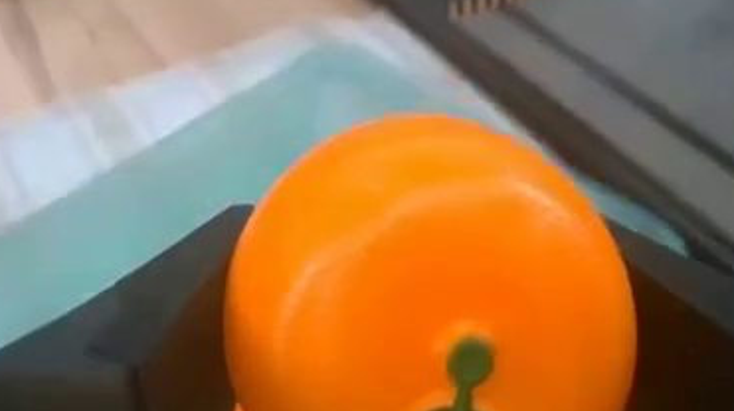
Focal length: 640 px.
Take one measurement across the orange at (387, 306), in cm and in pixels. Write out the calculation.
Physical span: about 4.8 cm
Endpoints: (226, 306), (632, 306)
Span in pixels = 632 - 226 = 406 px
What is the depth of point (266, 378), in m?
0.071
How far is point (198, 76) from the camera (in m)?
0.397
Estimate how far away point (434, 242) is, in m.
0.067
